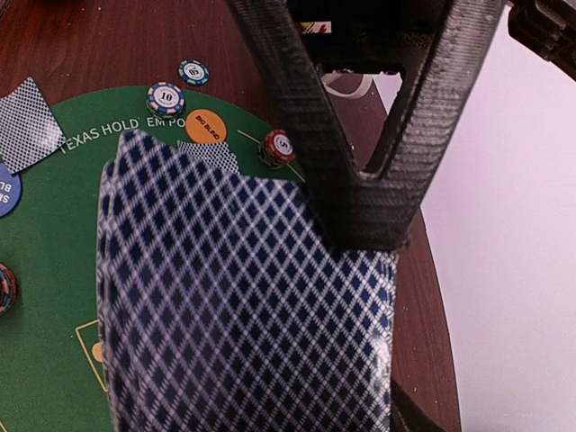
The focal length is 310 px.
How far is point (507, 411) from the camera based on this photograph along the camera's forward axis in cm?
40.9

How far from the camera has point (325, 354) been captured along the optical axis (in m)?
0.06

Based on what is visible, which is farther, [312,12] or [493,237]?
[493,237]

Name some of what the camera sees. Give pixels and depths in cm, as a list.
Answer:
- deck [235, 315]: 5.4 cm

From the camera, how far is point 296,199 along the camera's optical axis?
0.217 feet

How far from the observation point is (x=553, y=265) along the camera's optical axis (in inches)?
15.06

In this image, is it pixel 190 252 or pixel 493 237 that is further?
pixel 493 237

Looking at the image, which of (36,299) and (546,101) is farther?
(546,101)

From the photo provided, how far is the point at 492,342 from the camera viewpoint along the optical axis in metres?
0.46

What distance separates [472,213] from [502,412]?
41.4 centimetres

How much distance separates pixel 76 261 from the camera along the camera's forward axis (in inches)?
7.89

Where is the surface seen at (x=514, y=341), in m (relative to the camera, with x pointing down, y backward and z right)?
(0.236, -0.426, 0.410)

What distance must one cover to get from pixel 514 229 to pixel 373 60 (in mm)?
509

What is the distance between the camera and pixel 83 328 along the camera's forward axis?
187 millimetres

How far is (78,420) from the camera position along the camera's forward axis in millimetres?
156

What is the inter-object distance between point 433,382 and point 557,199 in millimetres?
383

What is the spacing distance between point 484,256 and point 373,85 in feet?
1.45

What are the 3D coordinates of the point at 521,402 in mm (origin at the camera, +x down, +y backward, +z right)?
(363, -391, 440)
